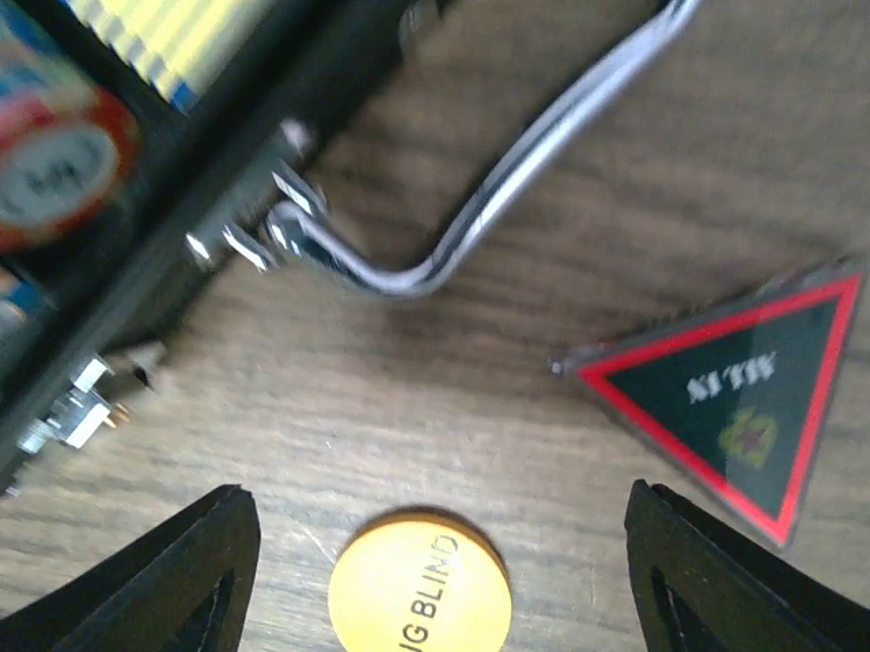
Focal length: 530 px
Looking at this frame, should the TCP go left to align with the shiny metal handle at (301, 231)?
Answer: yep
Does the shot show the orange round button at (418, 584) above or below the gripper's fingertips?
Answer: below
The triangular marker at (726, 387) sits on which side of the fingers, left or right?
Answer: right
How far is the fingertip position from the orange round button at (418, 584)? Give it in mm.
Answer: 52
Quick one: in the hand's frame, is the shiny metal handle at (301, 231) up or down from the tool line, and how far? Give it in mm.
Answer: up: 44
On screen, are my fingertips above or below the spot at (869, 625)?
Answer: above
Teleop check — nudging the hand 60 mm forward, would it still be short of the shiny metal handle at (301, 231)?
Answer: nope
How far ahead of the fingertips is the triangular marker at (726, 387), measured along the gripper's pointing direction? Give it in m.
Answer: 0.027
